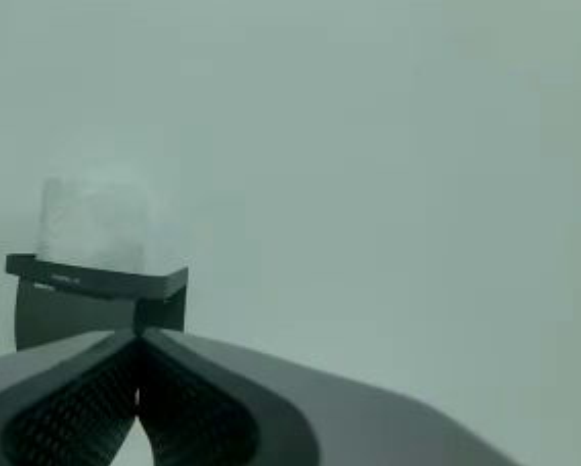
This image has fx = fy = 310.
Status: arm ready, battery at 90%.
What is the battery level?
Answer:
The battery is at 90%.
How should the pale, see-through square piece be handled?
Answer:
gently, without squeezing or creasing it
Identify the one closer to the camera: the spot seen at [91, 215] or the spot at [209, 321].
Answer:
It's the spot seen at [91, 215].
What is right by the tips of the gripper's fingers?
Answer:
a dark grey object with a rim
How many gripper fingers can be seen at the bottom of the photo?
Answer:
There are two gripper fingers.
